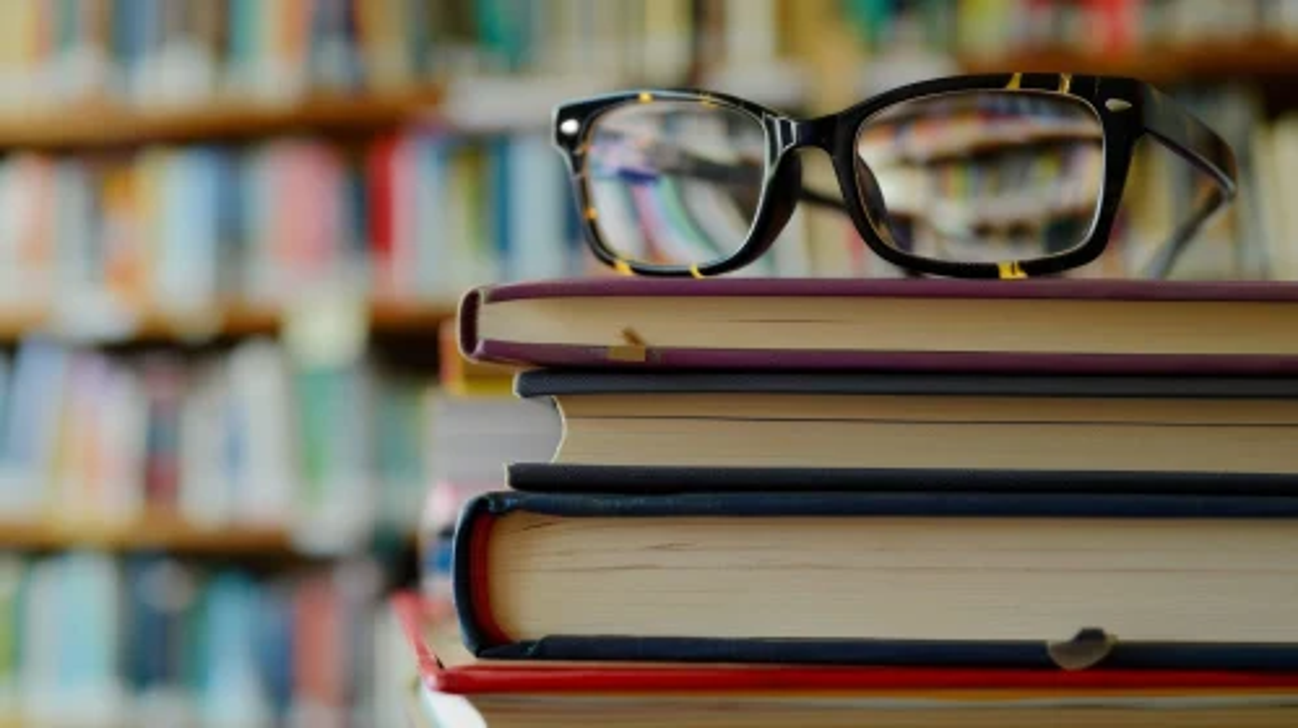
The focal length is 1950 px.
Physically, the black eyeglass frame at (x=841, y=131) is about 13.4 centimetres in length.
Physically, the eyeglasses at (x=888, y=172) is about 16.8 centimetres in length.
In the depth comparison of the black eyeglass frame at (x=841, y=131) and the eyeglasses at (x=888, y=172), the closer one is the black eyeglass frame.
